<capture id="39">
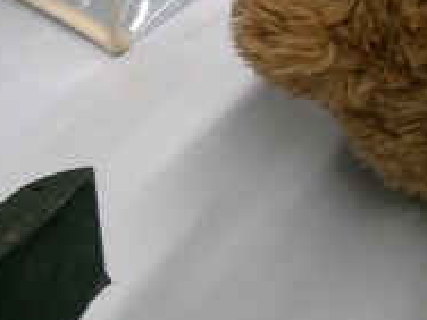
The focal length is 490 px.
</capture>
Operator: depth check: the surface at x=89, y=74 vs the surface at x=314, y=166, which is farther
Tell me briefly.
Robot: I'd go with the surface at x=89, y=74.
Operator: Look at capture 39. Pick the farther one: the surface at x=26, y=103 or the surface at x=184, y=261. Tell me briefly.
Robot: My answer is the surface at x=26, y=103.
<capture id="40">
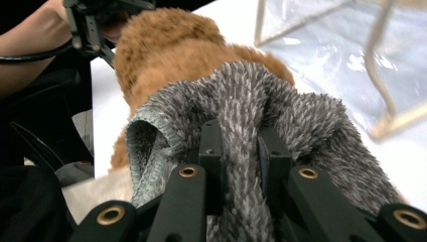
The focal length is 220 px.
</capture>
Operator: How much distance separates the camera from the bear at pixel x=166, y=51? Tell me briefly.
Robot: Close to 18.0 centimetres.
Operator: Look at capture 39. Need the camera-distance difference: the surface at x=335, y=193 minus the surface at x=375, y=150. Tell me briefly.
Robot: Roughly 5.4 centimetres.
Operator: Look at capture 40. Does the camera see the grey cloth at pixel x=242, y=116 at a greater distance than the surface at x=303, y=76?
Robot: No.
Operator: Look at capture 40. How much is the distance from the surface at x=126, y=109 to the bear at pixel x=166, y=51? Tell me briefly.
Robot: I'd say 21.1 centimetres.
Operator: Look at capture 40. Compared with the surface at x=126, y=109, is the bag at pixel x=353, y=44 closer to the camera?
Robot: Yes.
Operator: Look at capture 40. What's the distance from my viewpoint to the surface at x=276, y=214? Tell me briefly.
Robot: 7.4 centimetres from the camera.
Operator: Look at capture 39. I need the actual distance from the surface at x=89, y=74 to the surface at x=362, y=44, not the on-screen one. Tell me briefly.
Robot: Roughly 18.4 centimetres in a straight line.
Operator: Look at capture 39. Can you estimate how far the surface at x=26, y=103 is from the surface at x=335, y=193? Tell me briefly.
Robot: Approximately 17.3 centimetres.
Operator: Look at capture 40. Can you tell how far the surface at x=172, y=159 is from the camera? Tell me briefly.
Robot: About 9.2 centimetres.
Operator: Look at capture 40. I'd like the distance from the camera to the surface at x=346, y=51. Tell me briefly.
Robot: Close to 29.8 centimetres.
